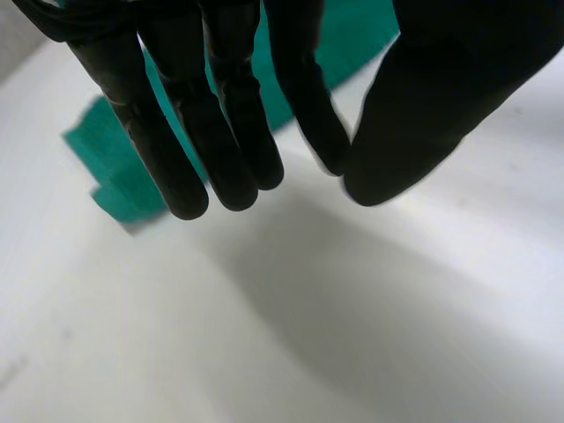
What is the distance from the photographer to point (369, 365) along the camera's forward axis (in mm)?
157

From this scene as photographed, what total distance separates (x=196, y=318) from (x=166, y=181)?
10.9 cm

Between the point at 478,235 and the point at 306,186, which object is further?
the point at 306,186

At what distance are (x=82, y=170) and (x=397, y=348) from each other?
1.050ft

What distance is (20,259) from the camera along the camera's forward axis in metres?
0.299

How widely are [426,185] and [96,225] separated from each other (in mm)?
251

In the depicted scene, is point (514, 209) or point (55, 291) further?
point (55, 291)

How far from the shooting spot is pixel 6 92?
570 millimetres

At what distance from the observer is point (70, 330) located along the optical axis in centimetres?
23.5

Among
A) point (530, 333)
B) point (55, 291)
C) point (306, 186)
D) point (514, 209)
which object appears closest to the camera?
point (530, 333)

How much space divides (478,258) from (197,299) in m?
0.155

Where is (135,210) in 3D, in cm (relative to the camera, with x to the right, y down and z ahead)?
(-10.5, -0.3, 24.6)

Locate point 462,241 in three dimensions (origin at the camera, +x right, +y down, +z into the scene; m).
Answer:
(0.090, 0.014, 0.173)

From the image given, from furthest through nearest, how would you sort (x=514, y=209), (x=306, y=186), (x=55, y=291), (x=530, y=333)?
(x=55, y=291)
(x=306, y=186)
(x=514, y=209)
(x=530, y=333)

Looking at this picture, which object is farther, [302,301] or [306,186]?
[306,186]

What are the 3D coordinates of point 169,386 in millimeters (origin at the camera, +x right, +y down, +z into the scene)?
(-62, 94, 187)

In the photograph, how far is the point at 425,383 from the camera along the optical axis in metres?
0.146

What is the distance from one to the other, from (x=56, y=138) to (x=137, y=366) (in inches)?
12.21

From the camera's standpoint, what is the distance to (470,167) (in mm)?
193

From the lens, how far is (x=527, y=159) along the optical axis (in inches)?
7.31

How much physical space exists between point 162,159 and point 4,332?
0.244 metres

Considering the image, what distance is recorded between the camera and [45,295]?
0.864 ft

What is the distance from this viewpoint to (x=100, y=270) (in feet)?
0.832
